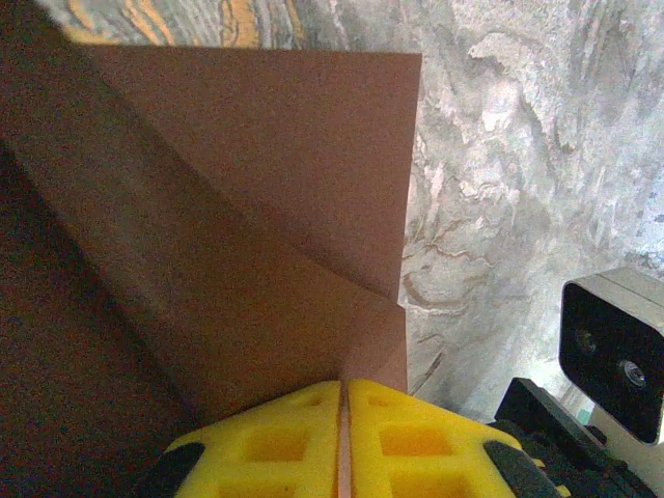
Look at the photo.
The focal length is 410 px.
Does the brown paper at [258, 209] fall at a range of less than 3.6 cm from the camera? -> Nope.
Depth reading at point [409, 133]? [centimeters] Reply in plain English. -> 9.1 cm.
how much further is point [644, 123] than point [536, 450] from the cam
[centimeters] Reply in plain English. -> Estimated 16.2 cm.
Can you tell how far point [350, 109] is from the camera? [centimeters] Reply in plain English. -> 7.6 cm, roughly.
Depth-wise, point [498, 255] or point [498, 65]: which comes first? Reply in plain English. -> Going with point [498, 65].
